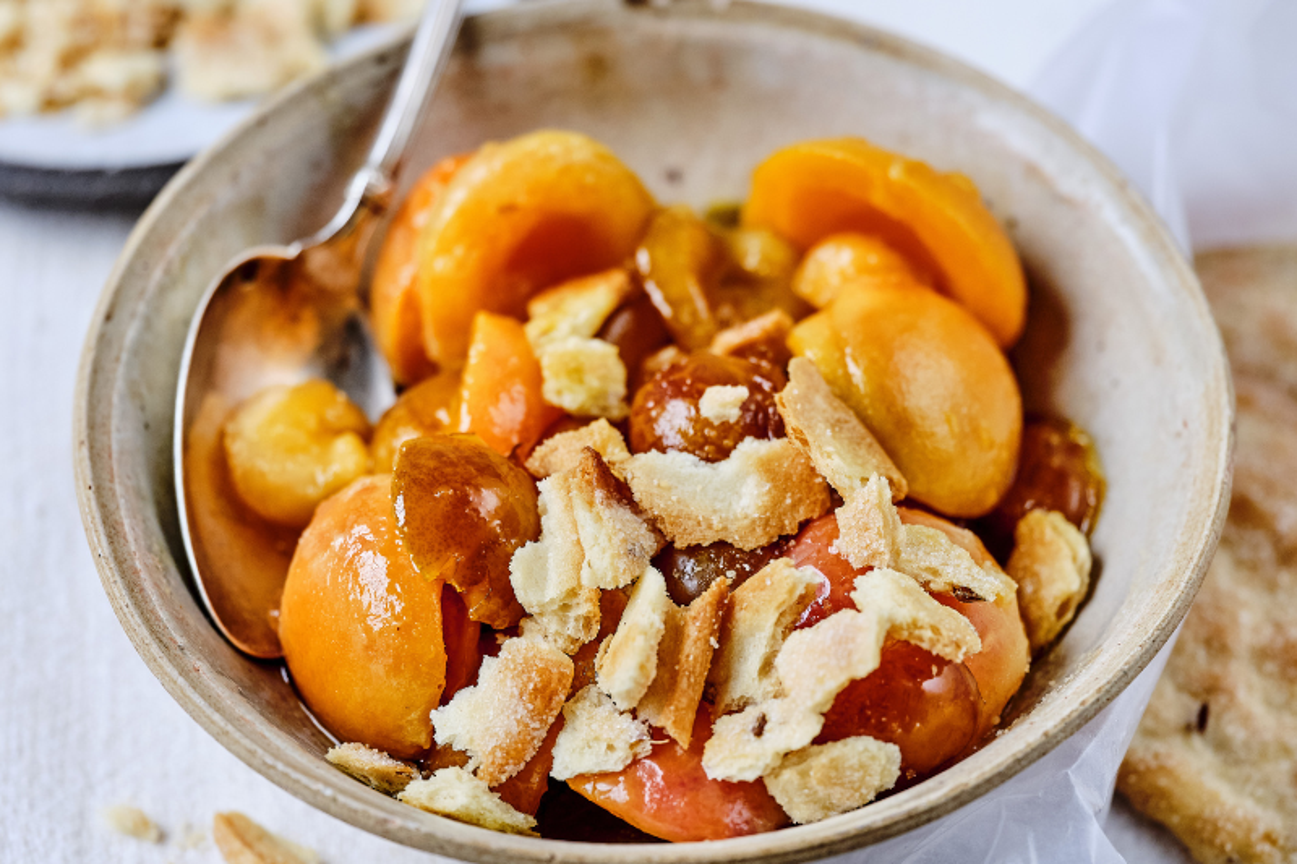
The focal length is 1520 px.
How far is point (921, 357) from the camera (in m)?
0.239
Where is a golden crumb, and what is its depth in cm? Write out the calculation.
Location: (728, 493)
Edge pixels: (634, 493), (827, 493)
Size in pixels = 827 - 634 = 193 px
Actual size: about 2.8 cm
Distance from the camera = focal length * actual size / size in pixels = 1520 * 2.8 / 193 = 22.1 cm
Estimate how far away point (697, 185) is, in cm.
30.4
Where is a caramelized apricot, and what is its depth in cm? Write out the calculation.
Location: (363, 624)
Edge pixels: (341, 491), (386, 751)
Size in pixels = sqrt((386 - 341)^2 + (751 - 491)^2) = 264 px
Actual size: about 3.8 cm
Distance from the camera = focal length * actual size / size in pixels = 1520 * 3.8 / 264 = 21.9 cm
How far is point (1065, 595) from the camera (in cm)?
23.3
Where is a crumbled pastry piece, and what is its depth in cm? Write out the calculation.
Location: (826, 680)
Edge pixels: (706, 767), (929, 598)
Size in pixels = sqrt((929 - 706)^2 + (767 - 598)^2) = 280 px
Actual size: about 3.7 cm
Distance from the camera = focal length * actual size / size in pixels = 1520 * 3.7 / 280 = 20.1 cm
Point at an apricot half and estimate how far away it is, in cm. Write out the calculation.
Location: (898, 219)
Edge pixels: (766, 161), (1025, 281)
Size in pixels = sqrt((1025 - 766)^2 + (281 - 161)^2) = 285 px
Actual size: about 4.8 cm
Distance from the camera = focal length * actual size / size in pixels = 1520 * 4.8 / 285 = 25.6 cm
